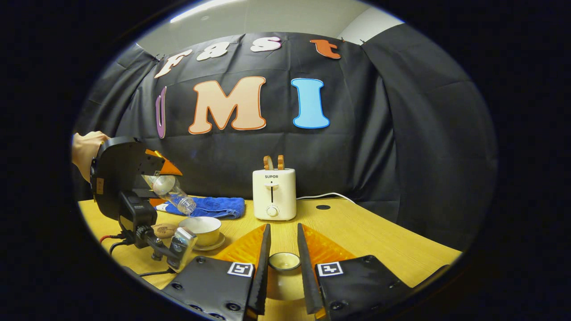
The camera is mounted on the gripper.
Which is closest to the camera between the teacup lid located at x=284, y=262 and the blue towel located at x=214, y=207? the teacup lid
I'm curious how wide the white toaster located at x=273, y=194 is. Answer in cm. 12.5 cm
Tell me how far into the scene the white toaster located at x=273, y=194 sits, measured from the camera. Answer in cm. 37.8 cm
